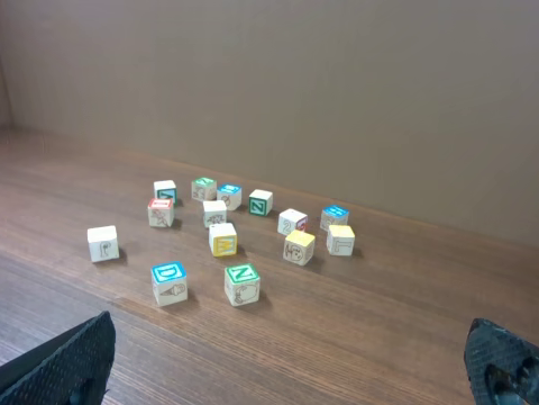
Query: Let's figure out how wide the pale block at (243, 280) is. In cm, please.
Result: Around 3.8 centimetres
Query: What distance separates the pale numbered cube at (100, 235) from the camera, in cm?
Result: Around 42.5 centimetres
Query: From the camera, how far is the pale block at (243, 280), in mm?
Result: Around 373 millimetres
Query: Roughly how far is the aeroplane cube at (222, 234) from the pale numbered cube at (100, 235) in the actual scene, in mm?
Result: Around 142 millimetres
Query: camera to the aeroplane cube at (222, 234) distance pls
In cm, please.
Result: Around 45.1 centimetres
